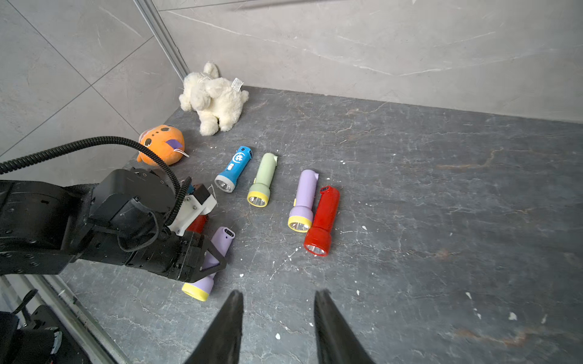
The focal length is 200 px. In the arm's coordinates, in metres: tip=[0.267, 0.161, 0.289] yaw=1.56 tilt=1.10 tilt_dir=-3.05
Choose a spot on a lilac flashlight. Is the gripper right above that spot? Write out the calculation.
Lilac flashlight: pixel (222, 241)
Spot straight below the gripper: (317, 329)
Offset right in the picture ≈ -0.170 m
Offset up in the picture ≈ 0.132 m
Picture right, in the arm's axes = (cos(yaw), sin(yaw)) = (cos(1.56), sin(1.56)) = (0.011, 1.000)
Picture up, in the arm's axes = (-sin(yaw), cos(yaw)) = (-1.000, 0.011)
Move = offset right × picture right + offset up × picture up = -0.170 × (0.011, 1.000) + 0.132 × (-1.000, 0.011) = (-0.134, -0.169) m
Target = tip + move = (0.267, 0.161) + (-0.134, -0.169) = (0.133, -0.008) m
Distance to move = √((-0.134)² + (-0.169)²) = 0.216 m
Lined up (within 0.02 m)? 0.216 ≥ 0.02, so no
